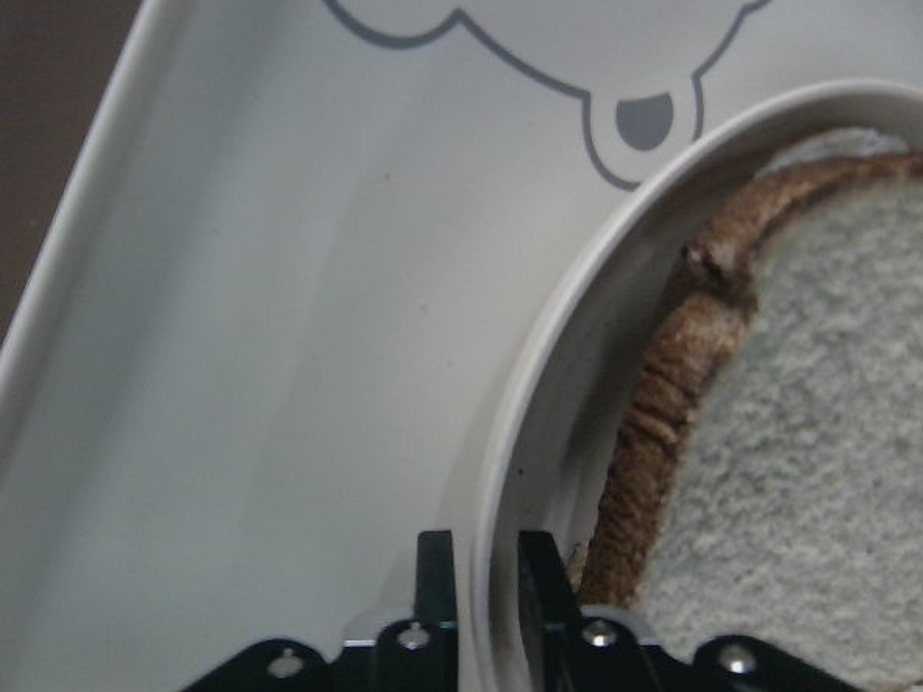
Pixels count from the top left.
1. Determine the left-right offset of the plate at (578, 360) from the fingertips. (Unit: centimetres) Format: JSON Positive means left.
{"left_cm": -2.0}
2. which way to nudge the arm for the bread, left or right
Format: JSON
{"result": "right"}
